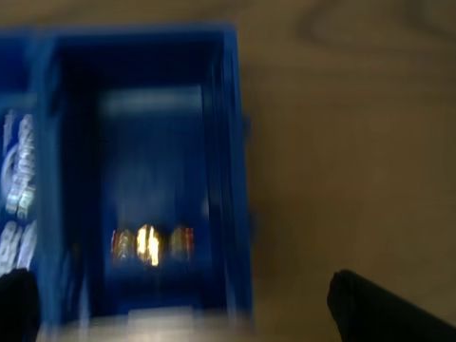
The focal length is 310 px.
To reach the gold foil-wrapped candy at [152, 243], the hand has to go left.
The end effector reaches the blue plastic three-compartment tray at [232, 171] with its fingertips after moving 2.1 centimeters right, 0.0 centimeters up and 6.7 centimeters forward.
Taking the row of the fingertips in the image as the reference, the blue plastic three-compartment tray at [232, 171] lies above it.
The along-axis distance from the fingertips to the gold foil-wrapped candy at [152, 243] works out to 10.2 centimeters.
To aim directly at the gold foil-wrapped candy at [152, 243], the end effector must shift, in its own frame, down.
